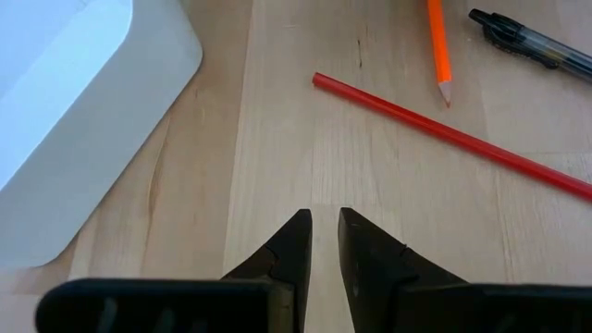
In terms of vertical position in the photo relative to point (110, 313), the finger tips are further up.
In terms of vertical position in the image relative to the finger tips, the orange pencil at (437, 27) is further up.
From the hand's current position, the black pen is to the right.
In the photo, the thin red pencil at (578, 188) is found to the right of the gripper.
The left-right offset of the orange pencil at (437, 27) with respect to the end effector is 72 mm right.
